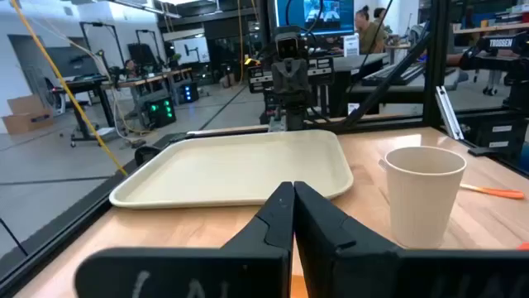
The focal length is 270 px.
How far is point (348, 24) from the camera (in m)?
1.337
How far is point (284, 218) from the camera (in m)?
0.075
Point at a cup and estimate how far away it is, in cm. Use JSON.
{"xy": [421, 210], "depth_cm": 29.8}
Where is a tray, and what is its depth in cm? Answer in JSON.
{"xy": [223, 170], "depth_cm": 59.8}
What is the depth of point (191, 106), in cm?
575.0
